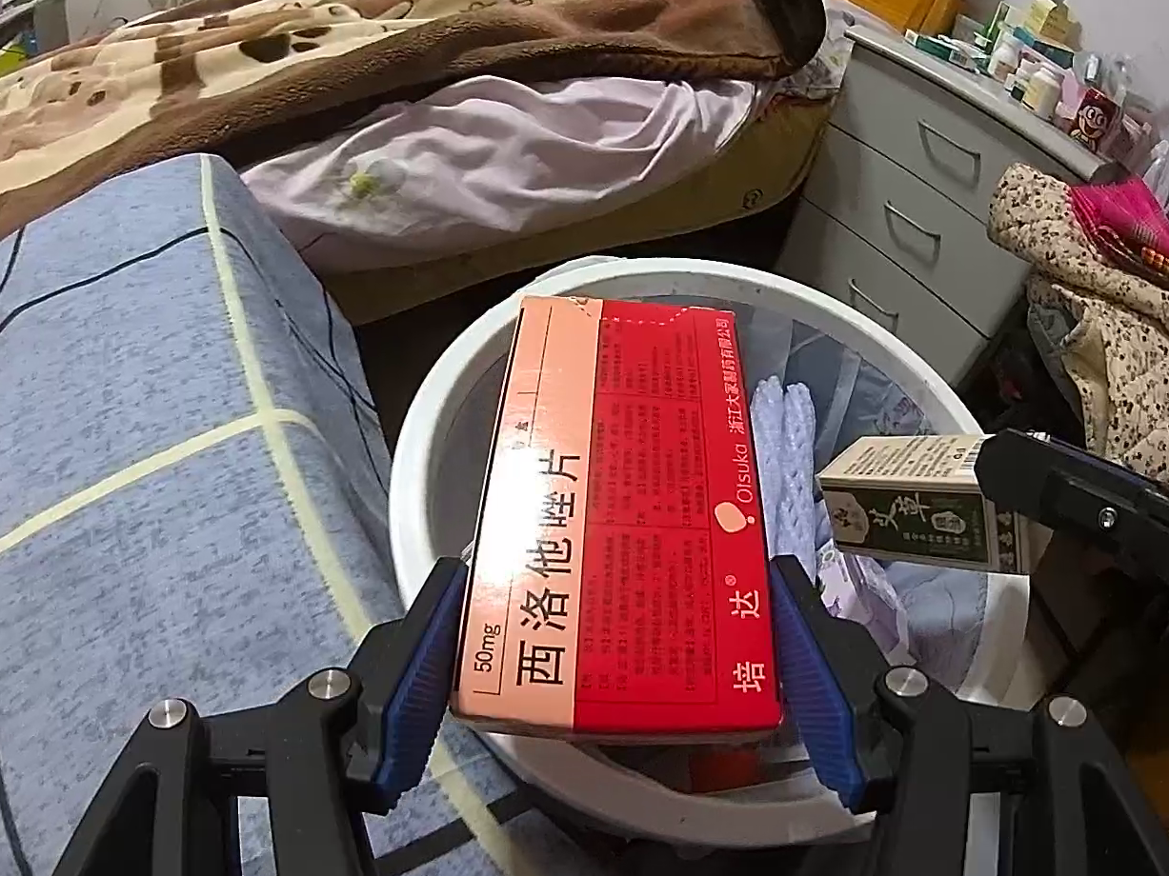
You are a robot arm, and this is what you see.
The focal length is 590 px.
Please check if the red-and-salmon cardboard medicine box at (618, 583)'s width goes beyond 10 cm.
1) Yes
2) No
2
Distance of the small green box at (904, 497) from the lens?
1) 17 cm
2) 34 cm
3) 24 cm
1
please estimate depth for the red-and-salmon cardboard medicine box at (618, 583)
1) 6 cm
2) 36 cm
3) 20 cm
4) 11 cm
4
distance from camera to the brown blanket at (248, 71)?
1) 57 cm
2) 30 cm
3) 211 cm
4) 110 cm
1
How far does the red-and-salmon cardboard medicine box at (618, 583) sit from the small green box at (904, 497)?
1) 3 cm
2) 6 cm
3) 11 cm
3
